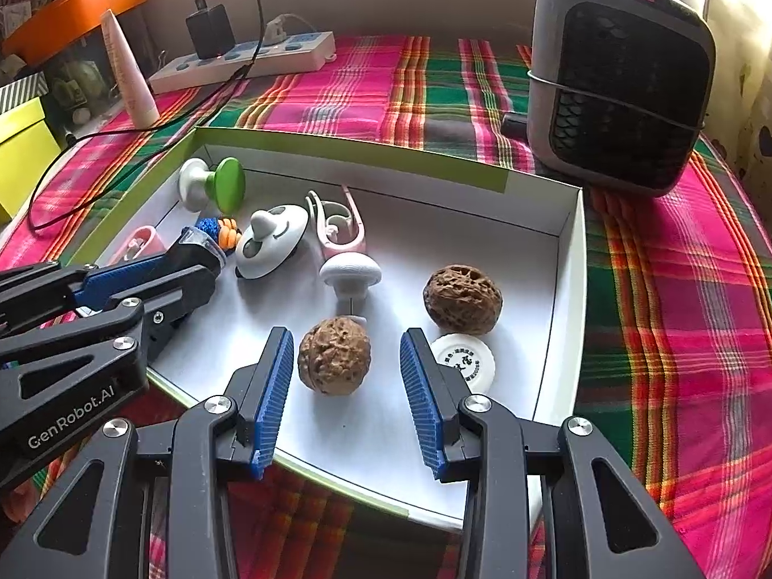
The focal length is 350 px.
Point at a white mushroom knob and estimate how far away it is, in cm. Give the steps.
Pixel: (350, 274)
Endpoints: (332, 256), (366, 290)
Size in the image = sqrt((366 - 332)**2 + (290 - 256)**2) = 48 px
Actual size ~ 2.0 cm
Depth = focal length * actual size / size in the image = 350 * 2.0 / 48 = 14.6 cm
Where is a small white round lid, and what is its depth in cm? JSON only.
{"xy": [464, 351], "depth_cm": 11.6}
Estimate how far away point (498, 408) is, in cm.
7.4
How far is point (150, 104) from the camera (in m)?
0.324
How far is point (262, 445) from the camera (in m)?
0.071
